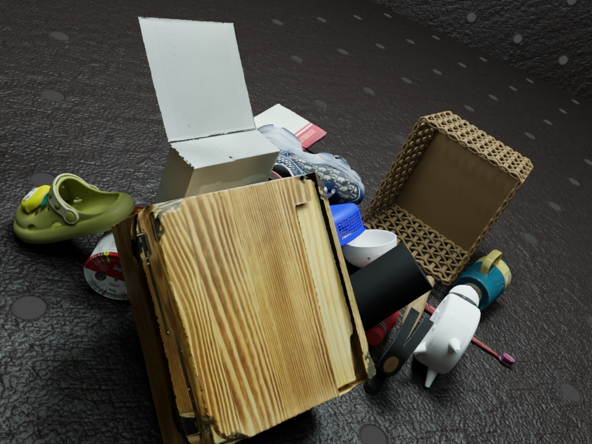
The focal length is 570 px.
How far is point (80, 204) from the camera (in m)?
0.77
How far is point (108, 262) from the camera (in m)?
0.79
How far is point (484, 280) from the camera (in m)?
1.08
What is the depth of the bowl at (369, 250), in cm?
107.5
